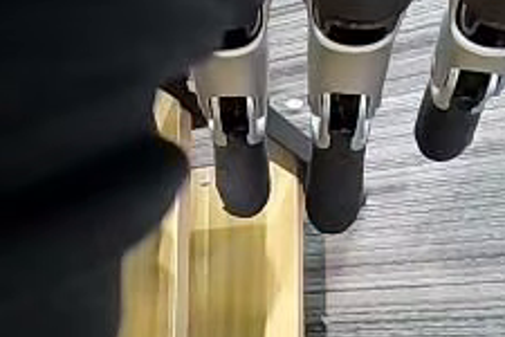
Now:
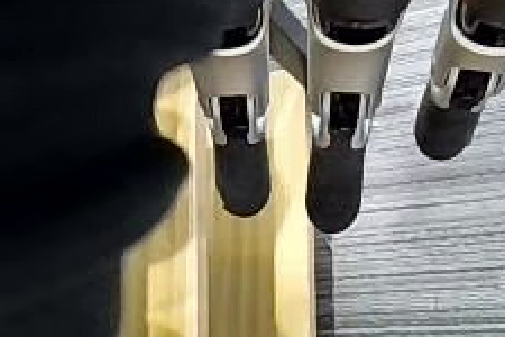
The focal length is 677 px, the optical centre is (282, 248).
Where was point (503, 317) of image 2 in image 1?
out of view
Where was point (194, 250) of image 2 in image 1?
out of view
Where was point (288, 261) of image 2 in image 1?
out of view
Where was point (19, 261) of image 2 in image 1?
on the gripper
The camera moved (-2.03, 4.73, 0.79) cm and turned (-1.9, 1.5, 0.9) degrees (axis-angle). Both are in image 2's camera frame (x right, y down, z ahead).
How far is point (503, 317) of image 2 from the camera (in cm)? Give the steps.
In image 1: out of view, so can't triangulate
Estimated depth ~ 54.0 cm
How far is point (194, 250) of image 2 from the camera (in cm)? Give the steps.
In image 1: out of view, so can't triangulate
Estimated depth ~ 36.6 cm
